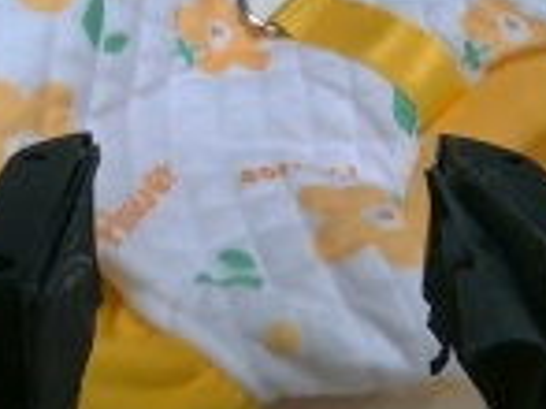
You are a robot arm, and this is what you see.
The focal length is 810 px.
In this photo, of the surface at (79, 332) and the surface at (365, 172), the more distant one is the surface at (365, 172).
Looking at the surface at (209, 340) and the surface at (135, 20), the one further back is the surface at (135, 20).
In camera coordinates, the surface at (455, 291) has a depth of 0.094 meters.
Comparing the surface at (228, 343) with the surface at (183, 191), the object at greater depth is the surface at (183, 191).
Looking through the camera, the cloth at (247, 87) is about 0.198 meters away.
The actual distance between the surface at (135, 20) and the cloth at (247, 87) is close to 0.032 meters.
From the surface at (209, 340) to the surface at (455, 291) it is 0.067 meters.
